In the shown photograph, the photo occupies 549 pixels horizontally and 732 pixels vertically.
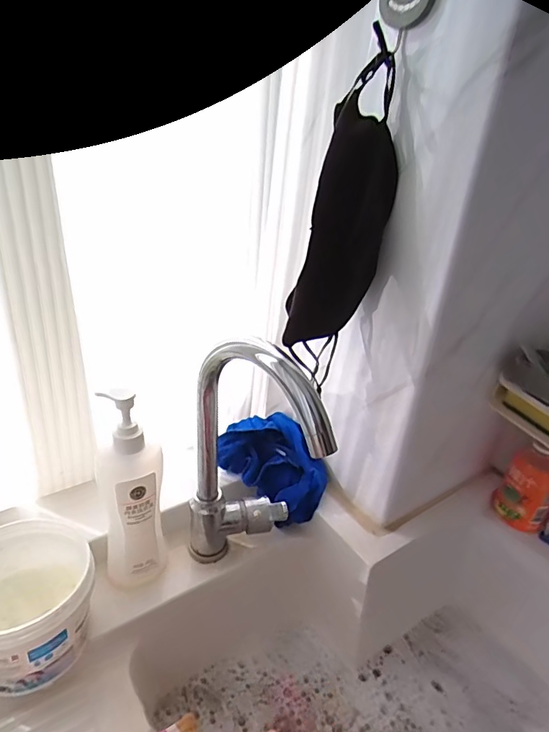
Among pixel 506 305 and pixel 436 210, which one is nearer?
pixel 436 210

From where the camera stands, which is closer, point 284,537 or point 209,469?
point 209,469

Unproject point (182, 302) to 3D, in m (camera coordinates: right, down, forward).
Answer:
(-0.122, -0.085, 0.642)

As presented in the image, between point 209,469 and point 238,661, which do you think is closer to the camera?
point 209,469

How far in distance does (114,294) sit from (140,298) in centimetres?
3.2

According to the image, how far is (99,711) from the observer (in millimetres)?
445

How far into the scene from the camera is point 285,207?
1.983 feet

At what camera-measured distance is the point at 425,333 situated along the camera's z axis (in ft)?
1.596

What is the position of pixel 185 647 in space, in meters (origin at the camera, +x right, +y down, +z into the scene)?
(-0.109, 0.344, 0.591)

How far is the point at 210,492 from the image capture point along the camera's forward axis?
1.833 ft

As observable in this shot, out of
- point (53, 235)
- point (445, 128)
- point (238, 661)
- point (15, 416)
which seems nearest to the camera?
point (445, 128)

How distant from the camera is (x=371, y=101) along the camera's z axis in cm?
45.4

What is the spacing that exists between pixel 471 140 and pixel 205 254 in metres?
0.335

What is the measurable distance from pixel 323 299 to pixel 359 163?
0.432 ft

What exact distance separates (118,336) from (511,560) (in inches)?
23.67

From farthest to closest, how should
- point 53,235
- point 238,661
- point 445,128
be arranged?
point 238,661 > point 53,235 > point 445,128

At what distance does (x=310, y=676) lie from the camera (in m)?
0.599

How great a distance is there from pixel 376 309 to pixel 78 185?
37.6cm

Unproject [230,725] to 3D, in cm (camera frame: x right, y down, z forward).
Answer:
(-4.9, 40.4, 54.3)

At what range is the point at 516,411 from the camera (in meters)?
0.585

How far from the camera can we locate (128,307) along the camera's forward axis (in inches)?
24.88

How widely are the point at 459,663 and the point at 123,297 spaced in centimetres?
63.8

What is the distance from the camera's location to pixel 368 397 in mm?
573
